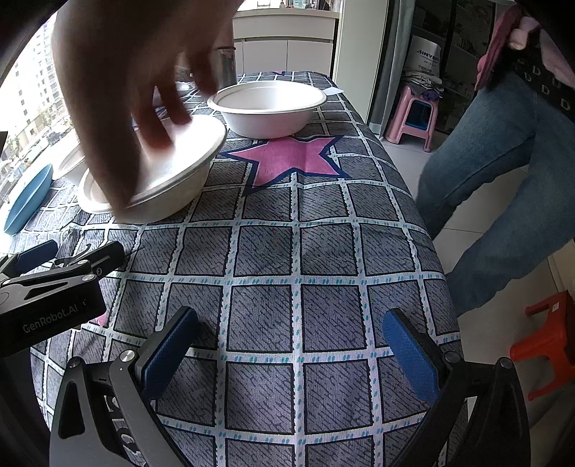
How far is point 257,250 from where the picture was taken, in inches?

6.1 in

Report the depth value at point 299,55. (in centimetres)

120.0 cm

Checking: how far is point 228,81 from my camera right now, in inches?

12.0 in

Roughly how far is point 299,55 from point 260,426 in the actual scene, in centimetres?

187.7 cm

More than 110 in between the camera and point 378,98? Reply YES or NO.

NO

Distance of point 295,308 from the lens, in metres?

0.130 m

